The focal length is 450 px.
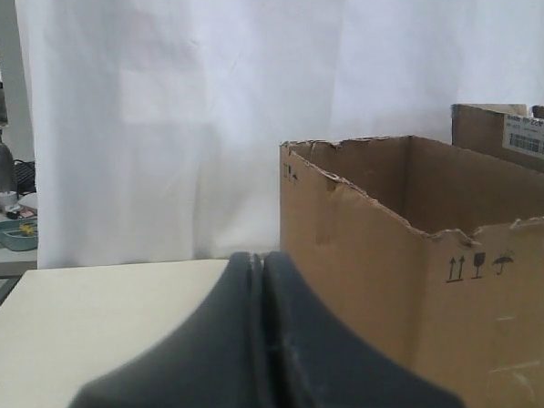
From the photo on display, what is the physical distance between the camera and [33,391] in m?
0.45

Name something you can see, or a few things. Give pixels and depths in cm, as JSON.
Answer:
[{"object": "wide cardboard box", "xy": [375, 288], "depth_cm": 39.7}, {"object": "teal tray", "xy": [16, 234], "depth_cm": 80.2}]

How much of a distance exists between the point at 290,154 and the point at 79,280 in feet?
1.18

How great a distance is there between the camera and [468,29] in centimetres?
68.6

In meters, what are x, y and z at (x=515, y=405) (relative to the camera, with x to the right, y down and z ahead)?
(0.217, 0.180, 0.416)

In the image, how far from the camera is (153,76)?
2.034ft

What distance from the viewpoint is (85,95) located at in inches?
24.09

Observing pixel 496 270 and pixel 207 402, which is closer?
pixel 207 402

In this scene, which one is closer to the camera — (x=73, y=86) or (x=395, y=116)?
(x=73, y=86)

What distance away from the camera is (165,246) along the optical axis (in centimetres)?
70.8

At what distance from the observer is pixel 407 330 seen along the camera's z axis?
0.36m

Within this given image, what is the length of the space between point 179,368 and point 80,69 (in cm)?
62.7

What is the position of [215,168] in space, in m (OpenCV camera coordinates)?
(-0.086, -0.055, 0.680)

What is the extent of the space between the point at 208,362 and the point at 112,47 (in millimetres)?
618

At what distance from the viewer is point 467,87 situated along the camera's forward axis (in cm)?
71.6

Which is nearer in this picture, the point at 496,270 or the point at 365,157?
the point at 496,270

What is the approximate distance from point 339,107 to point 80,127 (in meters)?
0.38

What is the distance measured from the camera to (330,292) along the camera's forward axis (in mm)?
497
